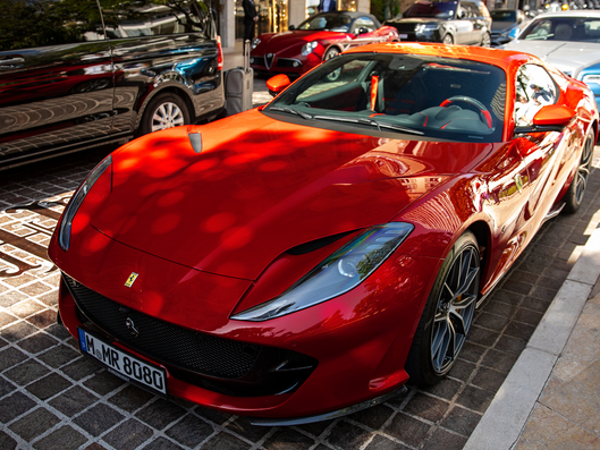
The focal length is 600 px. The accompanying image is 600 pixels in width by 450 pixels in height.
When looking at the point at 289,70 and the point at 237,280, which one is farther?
the point at 289,70

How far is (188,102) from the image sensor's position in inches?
273

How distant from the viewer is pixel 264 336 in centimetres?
220

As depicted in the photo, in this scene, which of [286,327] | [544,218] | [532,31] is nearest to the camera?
[286,327]

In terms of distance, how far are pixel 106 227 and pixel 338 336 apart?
1198mm

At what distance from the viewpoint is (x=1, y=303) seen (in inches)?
139

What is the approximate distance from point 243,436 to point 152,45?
15.8 ft

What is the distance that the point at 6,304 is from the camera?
3.52 meters

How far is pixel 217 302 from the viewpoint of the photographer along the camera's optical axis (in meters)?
2.27

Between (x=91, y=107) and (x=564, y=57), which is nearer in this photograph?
(x=91, y=107)

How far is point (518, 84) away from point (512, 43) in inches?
239

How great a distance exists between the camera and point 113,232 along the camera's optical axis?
2678 millimetres

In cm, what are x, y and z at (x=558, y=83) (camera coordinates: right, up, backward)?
(216, 118, -501)

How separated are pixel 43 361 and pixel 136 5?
434 cm

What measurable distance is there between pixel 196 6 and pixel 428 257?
17.7 feet

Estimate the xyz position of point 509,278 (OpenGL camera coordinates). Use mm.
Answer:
(1450, -368, -4166)

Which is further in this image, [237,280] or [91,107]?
[91,107]

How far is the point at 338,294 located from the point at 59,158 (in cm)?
529

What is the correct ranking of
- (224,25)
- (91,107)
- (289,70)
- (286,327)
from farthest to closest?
(224,25)
(289,70)
(91,107)
(286,327)

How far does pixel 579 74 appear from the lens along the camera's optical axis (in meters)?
7.79

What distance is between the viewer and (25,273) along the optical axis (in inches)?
153

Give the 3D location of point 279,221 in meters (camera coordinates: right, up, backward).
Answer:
(-0.09, 0.01, -2.54)

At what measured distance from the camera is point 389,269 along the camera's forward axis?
238 centimetres
